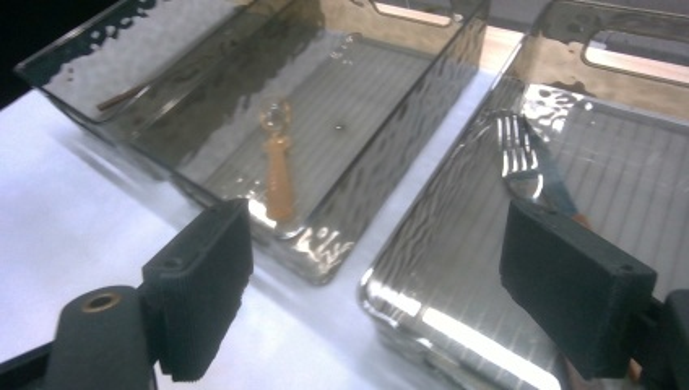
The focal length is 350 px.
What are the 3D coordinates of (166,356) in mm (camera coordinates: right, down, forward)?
(-33, 30, 65)

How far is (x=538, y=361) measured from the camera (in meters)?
0.196

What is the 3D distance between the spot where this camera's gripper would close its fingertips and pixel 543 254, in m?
0.049

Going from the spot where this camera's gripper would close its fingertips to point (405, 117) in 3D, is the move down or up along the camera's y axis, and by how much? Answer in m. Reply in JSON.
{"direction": "up", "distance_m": 0.057}

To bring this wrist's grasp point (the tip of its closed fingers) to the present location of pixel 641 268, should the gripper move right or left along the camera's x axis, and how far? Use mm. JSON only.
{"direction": "right", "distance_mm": 45}

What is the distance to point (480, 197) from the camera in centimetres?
25.8

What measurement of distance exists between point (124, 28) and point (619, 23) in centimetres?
45.0

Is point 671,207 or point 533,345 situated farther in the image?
point 671,207

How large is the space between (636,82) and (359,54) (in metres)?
0.239

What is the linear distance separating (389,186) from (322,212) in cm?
8.6

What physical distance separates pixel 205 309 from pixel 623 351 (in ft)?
0.264

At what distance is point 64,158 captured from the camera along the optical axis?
360 mm

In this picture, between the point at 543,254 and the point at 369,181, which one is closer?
the point at 543,254

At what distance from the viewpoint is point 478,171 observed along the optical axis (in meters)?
0.269

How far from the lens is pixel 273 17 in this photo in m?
0.303

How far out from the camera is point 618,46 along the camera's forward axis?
0.255 metres

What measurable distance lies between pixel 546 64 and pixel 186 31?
1.312 feet

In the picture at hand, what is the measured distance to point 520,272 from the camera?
91 millimetres

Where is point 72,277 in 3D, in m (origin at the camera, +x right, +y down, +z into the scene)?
(-0.216, 0.065, 0.279)

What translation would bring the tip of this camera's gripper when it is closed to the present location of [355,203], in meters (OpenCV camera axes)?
(-0.002, -0.001, 0.108)

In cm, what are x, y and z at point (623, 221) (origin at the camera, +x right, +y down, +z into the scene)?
(18.5, 1.8, 23.2)

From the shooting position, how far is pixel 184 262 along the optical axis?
0.065 m

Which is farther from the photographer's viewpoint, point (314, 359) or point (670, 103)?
point (670, 103)

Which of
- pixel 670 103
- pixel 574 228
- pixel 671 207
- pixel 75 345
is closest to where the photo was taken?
pixel 75 345

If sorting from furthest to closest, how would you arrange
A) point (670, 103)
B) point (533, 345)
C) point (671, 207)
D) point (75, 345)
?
point (670, 103), point (671, 207), point (533, 345), point (75, 345)

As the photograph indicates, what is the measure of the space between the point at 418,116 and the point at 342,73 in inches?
5.45

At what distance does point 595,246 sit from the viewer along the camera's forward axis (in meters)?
0.072
